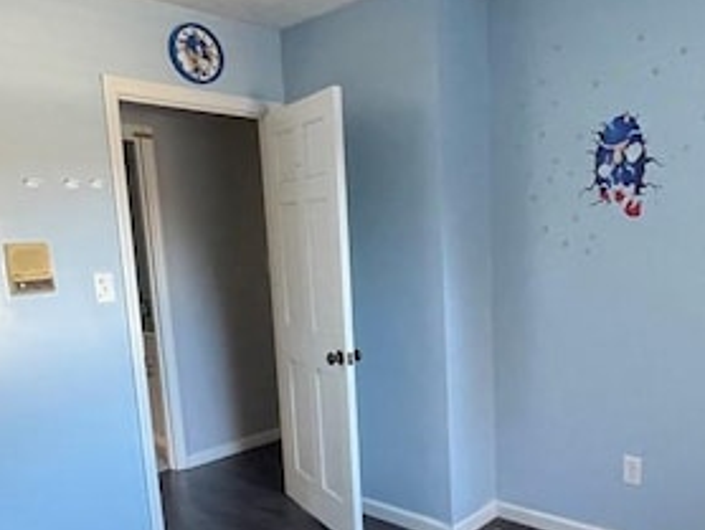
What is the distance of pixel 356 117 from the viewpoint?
3.14 meters

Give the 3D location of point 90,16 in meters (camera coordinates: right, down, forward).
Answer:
(-0.97, -0.92, 2.88)

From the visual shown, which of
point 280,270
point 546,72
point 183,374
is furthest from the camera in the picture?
point 183,374

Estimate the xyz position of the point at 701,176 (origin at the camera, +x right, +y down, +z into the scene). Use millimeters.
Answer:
(1265, -313, 2308)

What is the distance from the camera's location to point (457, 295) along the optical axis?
9.44 ft

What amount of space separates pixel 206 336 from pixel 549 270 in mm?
2446

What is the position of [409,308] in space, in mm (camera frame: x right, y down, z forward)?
(277, 208, 2981)

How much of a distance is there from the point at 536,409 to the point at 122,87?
7.17 ft

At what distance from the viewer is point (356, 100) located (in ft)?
10.3

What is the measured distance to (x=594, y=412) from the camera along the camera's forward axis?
2.66 metres

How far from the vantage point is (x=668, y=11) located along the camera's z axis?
2.39 metres

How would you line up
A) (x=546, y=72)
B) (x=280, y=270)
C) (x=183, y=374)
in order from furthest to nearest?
1. (x=183, y=374)
2. (x=280, y=270)
3. (x=546, y=72)

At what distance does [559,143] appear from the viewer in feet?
8.99

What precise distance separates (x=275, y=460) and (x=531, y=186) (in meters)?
2.46

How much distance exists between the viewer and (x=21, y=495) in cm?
261

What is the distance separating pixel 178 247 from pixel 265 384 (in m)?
1.09

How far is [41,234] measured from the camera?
2.71 m

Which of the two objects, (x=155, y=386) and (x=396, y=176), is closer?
(x=396, y=176)

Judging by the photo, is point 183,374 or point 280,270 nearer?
point 280,270

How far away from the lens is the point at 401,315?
3.02 meters

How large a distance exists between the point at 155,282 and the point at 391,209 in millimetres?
1878

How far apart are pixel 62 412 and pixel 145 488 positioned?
1.62 feet
